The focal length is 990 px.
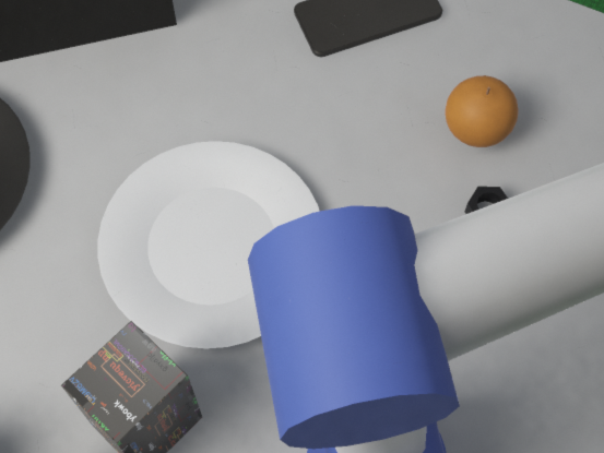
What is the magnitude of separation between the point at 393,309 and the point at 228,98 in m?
0.61

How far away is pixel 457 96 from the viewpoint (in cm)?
99.4

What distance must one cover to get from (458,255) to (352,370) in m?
0.09

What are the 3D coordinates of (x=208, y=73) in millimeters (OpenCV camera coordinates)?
(-102, -166, 1072)

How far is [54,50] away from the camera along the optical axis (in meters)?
1.08

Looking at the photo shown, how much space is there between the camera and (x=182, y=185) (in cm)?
100.6

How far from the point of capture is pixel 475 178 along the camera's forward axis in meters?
1.02

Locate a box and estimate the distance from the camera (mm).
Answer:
(134, 397), 781 mm

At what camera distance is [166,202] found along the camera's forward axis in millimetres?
1000

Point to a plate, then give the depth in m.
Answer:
[196, 239], 0.984 m

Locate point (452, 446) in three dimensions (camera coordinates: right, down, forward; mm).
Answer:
(137, 201, 902)

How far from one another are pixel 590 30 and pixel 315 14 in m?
0.30

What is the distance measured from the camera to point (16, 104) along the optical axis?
1.05 meters

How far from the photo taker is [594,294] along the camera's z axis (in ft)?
1.86

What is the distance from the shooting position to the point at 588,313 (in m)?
0.96
